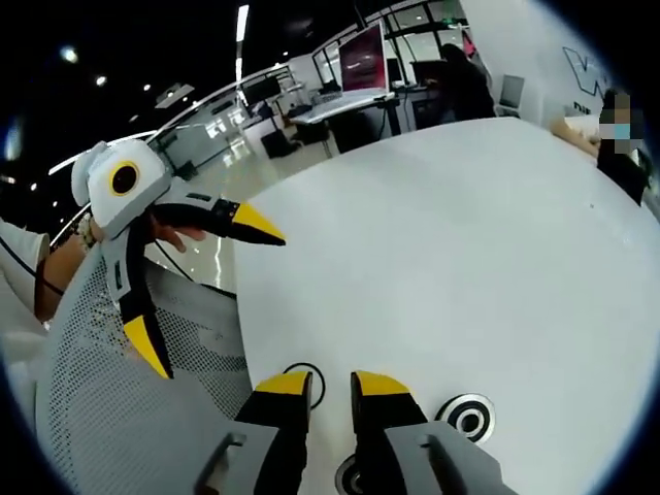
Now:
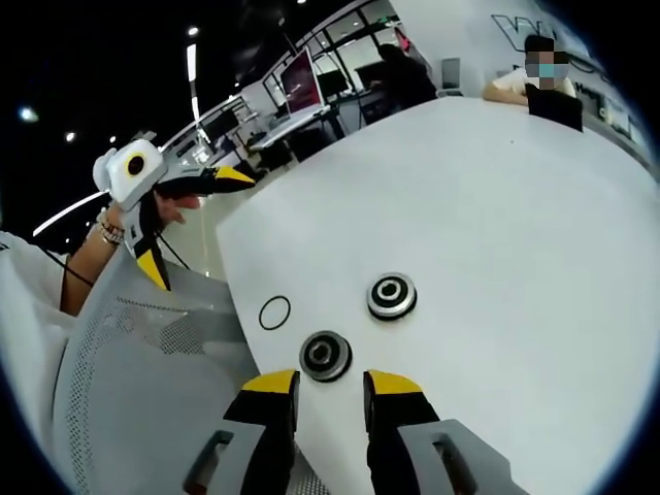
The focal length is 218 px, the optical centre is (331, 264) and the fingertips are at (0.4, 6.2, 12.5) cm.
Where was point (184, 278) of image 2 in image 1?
[180, 294]
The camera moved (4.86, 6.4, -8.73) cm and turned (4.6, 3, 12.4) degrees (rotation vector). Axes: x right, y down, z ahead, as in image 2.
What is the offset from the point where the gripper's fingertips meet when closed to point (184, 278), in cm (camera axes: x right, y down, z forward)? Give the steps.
Same point in image 1: (180, 294)
Lens distortion: too large to triangulate
Estimated depth ≈ 27.1 cm
Right of the camera ≈ -21.9 cm
Down from the camera ≈ 2.1 cm
From the fingertips = (right, down, depth) - fingertips = (-21.9, 2.1, 27.1) - (0.4, 6.2, 12.5) = (-22.3, -4.1, 14.6) cm
Between the fingers? no
